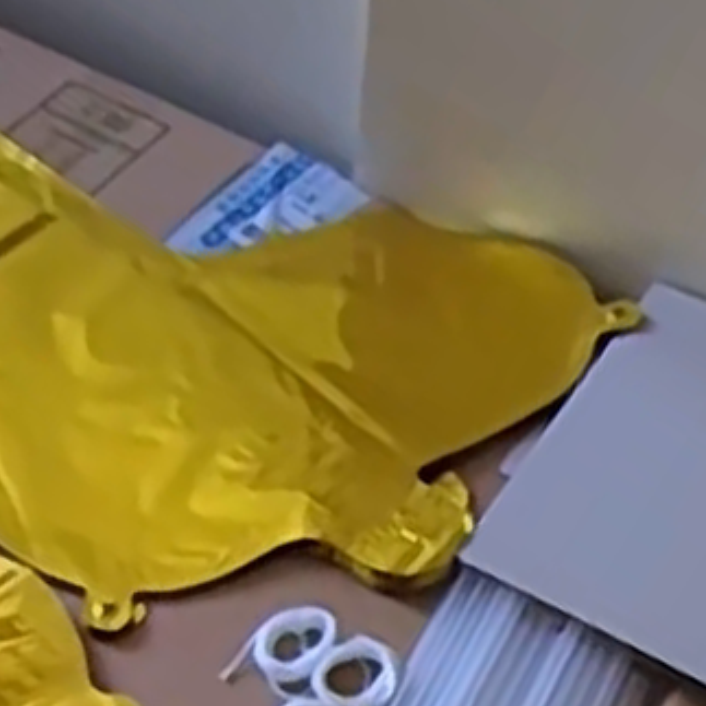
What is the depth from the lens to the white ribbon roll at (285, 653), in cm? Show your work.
Edges: (220, 676), (336, 621)
True span parallel to the image plane ≈ 4.1 cm
Apparent span = √((336 - 220)² + (676 - 621)²) = 128 px
Focal length ≈ 1590 px
Distance = focal length · true span / apparent span = 1590 · 4.1 / 128 = 50.9 cm
